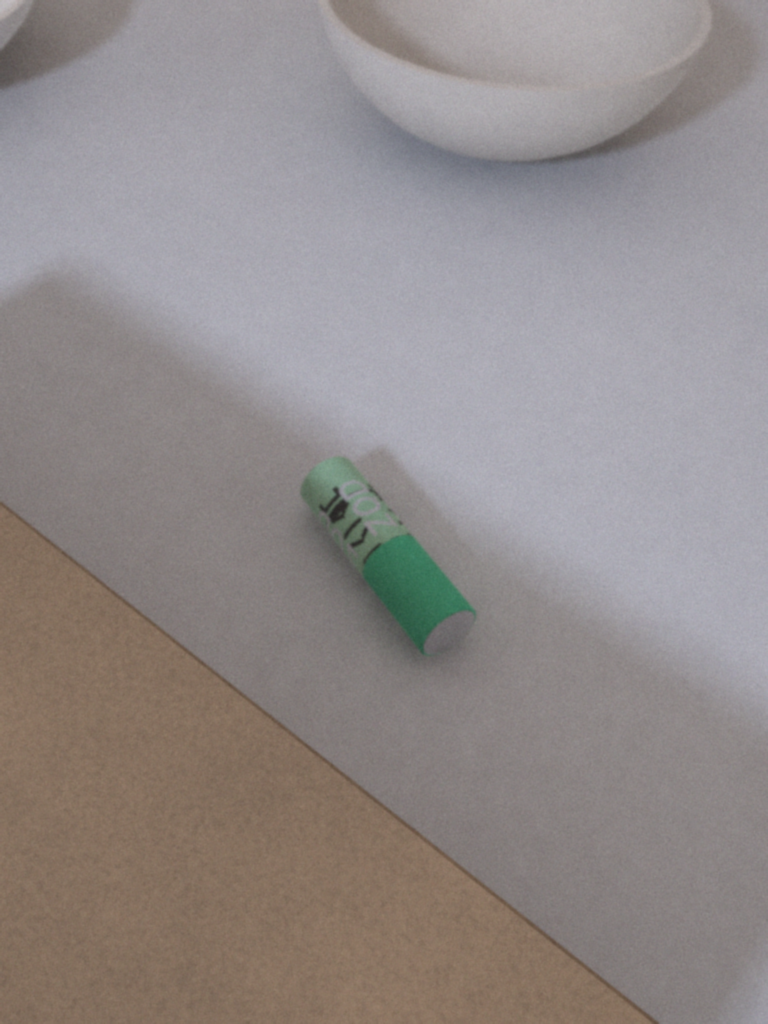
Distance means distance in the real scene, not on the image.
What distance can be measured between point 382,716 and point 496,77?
262mm

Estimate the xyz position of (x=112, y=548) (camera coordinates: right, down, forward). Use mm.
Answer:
(-62, 8, 236)

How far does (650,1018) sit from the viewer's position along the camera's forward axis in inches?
4.66

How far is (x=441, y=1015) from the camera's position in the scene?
117 millimetres

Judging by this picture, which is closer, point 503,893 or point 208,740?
point 208,740

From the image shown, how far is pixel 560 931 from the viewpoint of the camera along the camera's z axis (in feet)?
0.60

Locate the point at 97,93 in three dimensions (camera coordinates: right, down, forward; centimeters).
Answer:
(-10.1, -14.7, 36.5)

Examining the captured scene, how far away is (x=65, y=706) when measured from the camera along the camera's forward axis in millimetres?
140

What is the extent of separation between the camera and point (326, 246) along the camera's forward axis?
31.3 cm

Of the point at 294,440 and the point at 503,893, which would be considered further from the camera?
the point at 294,440

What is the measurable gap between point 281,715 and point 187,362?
110mm

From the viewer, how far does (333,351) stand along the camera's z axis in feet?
0.93

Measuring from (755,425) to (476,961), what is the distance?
0.19m

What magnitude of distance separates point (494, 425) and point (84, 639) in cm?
14.4

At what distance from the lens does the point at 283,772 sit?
13.6 cm

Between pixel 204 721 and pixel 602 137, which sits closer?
pixel 204 721

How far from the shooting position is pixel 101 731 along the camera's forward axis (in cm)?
13.8
